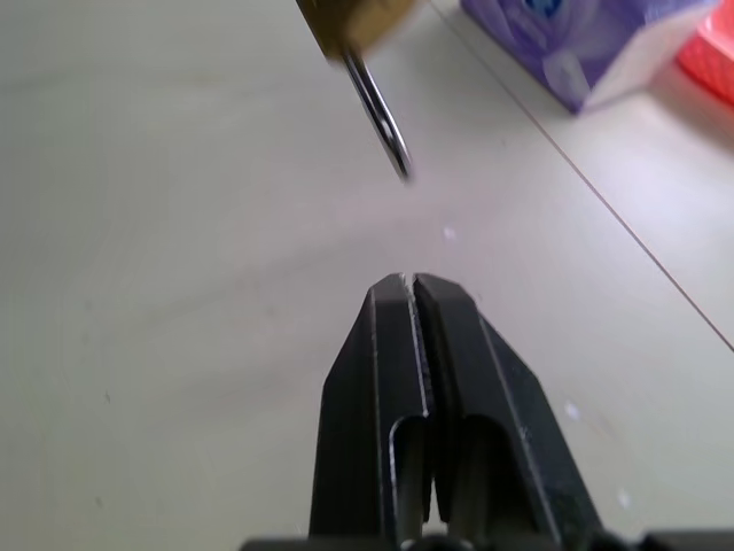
Question: Can you tell how far point [689, 167] is from the camera?
Answer: Approx. 29.1cm

Question: Tell me whether point [680, 167] is closer to the camera than point [650, 255]. Reply YES or NO.
Answer: NO

Question: What's the depth of point [470, 45] in this frame?
Answer: Approx. 31.9cm

